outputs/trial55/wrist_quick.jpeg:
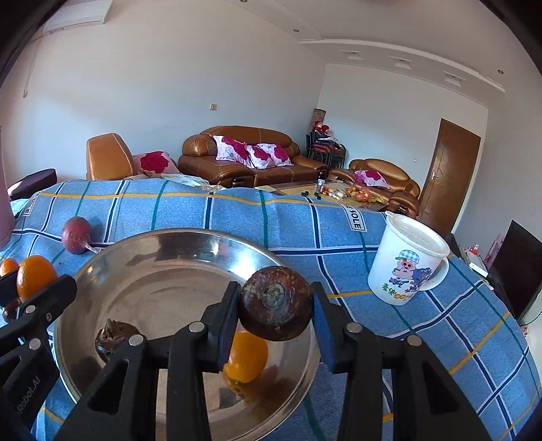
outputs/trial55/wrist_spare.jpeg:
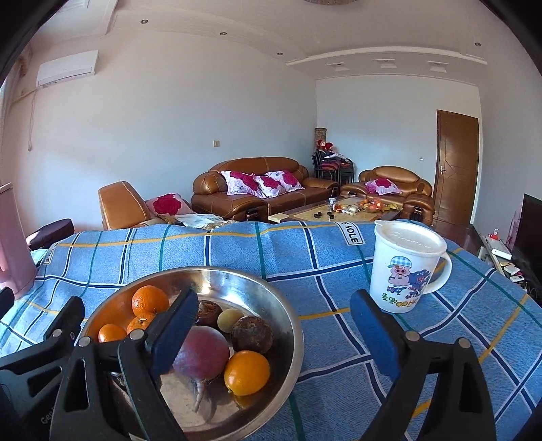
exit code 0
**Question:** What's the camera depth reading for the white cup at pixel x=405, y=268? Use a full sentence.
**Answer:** Looking through the camera, the white cup at pixel x=405, y=268 is about 0.2 m away.

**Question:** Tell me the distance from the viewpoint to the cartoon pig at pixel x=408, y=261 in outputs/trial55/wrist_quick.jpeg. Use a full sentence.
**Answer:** The cartoon pig at pixel x=408, y=261 in outputs/trial55/wrist_quick.jpeg sits 0.2 m from the camera.

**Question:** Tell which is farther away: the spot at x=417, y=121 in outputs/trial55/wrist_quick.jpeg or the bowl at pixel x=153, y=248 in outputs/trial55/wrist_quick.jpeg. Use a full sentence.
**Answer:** Of the spot at x=417, y=121 in outputs/trial55/wrist_quick.jpeg and the bowl at pixel x=153, y=248 in outputs/trial55/wrist_quick.jpeg, the more remote from the camera is the spot at x=417, y=121 in outputs/trial55/wrist_quick.jpeg.

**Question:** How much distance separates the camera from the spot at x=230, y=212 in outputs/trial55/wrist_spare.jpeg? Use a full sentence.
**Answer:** Looking through the camera, the spot at x=230, y=212 in outputs/trial55/wrist_spare.jpeg is about 2.0 m away.

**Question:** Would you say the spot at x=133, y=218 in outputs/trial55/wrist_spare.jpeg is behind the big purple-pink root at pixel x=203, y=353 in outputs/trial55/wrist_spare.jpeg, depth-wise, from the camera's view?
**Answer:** yes

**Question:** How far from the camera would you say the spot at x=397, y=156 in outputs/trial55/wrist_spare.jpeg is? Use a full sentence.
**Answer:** The camera is separated from the spot at x=397, y=156 in outputs/trial55/wrist_spare.jpeg by 3.2 m.

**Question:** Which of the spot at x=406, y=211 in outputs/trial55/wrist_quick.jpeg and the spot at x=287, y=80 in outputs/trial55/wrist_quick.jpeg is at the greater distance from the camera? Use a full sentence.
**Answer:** Comparing the spot at x=287, y=80 in outputs/trial55/wrist_quick.jpeg and the spot at x=406, y=211 in outputs/trial55/wrist_quick.jpeg, the more distant object is the spot at x=287, y=80 in outputs/trial55/wrist_quick.jpeg.

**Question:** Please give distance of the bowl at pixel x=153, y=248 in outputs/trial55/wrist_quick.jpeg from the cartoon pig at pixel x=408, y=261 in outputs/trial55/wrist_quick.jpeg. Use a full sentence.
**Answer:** Taking depth into account, the bowl at pixel x=153, y=248 in outputs/trial55/wrist_quick.jpeg and the cartoon pig at pixel x=408, y=261 in outputs/trial55/wrist_quick.jpeg are 0.3 m apart.

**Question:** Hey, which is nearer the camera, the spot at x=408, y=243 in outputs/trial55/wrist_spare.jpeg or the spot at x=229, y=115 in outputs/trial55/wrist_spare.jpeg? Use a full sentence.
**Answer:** In the depth comparison of the spot at x=408, y=243 in outputs/trial55/wrist_spare.jpeg and the spot at x=229, y=115 in outputs/trial55/wrist_spare.jpeg, the closer one is the spot at x=408, y=243 in outputs/trial55/wrist_spare.jpeg.

